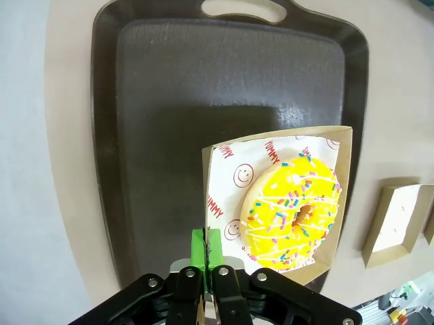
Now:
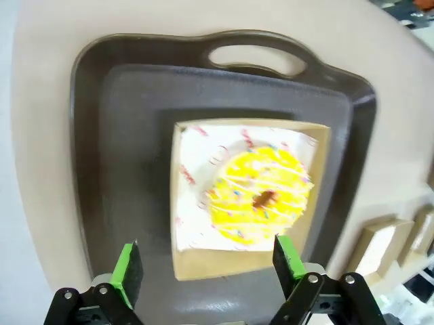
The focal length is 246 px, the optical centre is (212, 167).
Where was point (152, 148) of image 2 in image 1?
[156, 86]
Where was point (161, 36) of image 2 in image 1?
out of view
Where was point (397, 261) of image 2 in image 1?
[423, 235]
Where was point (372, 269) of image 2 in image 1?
[397, 240]
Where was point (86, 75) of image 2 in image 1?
[101, 29]
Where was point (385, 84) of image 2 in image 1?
[380, 35]
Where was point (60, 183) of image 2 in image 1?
[77, 122]
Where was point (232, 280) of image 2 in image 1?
hidden
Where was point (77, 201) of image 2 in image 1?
[89, 133]
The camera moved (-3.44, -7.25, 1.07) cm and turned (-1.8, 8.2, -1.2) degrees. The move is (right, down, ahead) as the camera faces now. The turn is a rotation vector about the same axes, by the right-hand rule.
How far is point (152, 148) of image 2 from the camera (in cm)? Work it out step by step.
Same point in image 1: (156, 86)
Lens distortion: too large to triangulate
Estimated depth ≈ 20.6 cm
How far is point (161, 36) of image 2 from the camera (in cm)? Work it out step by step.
Same point in image 1: out of view, so can't triangulate
Estimated depth ≈ 16.3 cm
